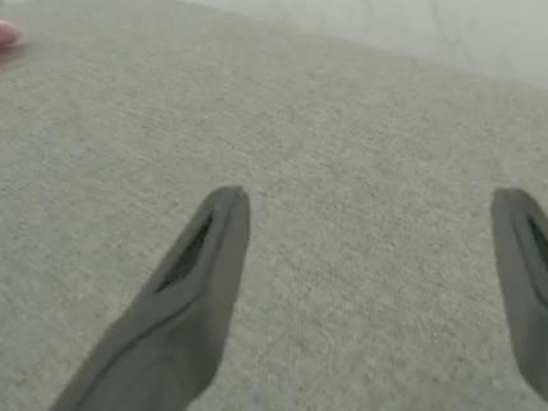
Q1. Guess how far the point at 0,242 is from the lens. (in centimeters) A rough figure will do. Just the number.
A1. 23

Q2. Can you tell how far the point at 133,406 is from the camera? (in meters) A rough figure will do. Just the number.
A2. 0.08

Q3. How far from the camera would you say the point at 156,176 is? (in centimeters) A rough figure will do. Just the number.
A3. 25

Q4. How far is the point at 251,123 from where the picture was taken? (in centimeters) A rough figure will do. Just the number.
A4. 28

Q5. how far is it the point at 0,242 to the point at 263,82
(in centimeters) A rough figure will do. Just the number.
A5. 14

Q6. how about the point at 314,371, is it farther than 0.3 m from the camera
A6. No.

